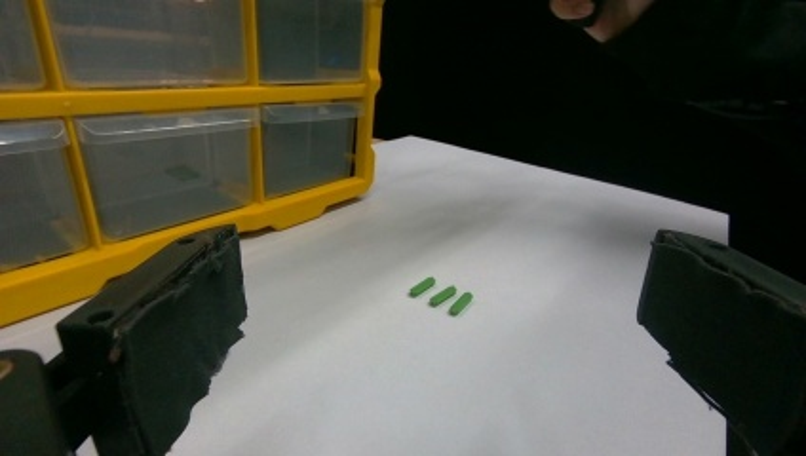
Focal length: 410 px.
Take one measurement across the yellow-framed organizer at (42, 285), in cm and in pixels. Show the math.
Real span: about 25.9 cm
Edges: (69, 163), (373, 163)
Apparent span = 373 - 69 = 304 px
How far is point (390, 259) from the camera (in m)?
0.336
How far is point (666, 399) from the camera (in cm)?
22.5
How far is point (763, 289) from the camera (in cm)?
6.8
